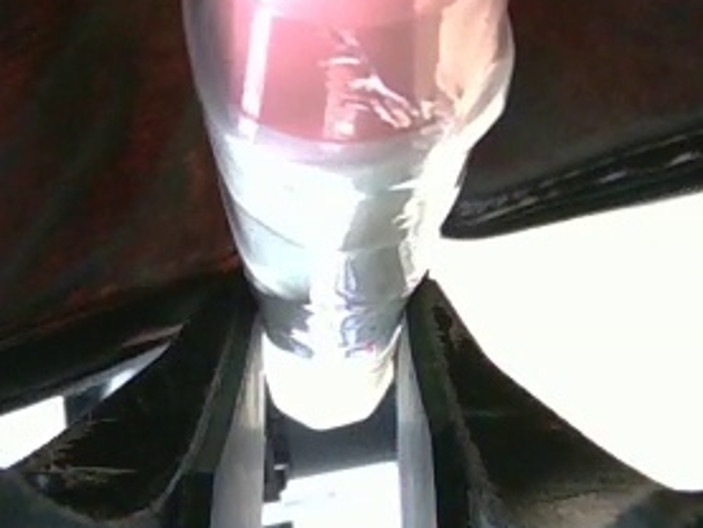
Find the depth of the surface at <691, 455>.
Somewhere near 233 millimetres.

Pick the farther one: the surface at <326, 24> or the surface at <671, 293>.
The surface at <671, 293> is the farther one.

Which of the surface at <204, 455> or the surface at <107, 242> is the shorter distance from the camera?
Pretty sure it's the surface at <204, 455>.

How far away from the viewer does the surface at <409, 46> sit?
About 77 millimetres from the camera.

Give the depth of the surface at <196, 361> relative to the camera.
107 millimetres or so.

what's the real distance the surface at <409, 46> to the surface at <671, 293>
About 167 millimetres, straight-line.

